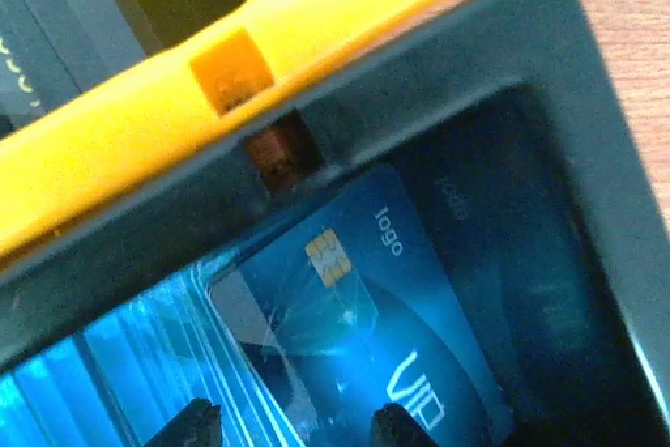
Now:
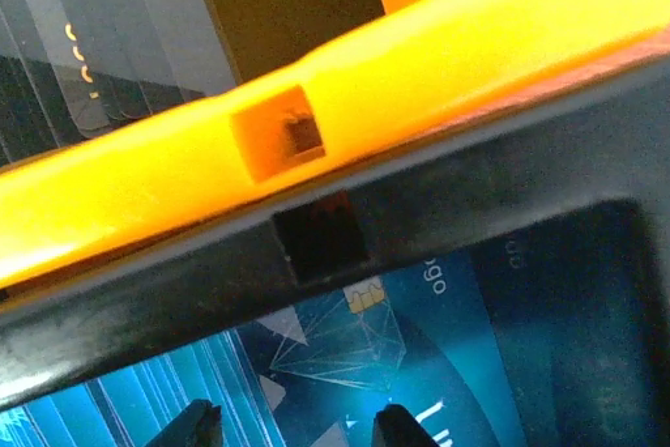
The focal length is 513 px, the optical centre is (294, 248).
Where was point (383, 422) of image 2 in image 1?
on the gripper
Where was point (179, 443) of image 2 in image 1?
on the gripper
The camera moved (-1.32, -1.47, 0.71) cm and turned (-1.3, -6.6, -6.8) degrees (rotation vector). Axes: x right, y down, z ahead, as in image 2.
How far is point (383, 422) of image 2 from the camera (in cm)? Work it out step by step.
Same point in image 1: it moves with the camera, so can't triangulate
Depth by eye ≈ 8.5 cm
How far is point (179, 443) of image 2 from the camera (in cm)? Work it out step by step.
Same point in image 1: it moves with the camera, so can't triangulate
Depth by eye ≈ 7.3 cm
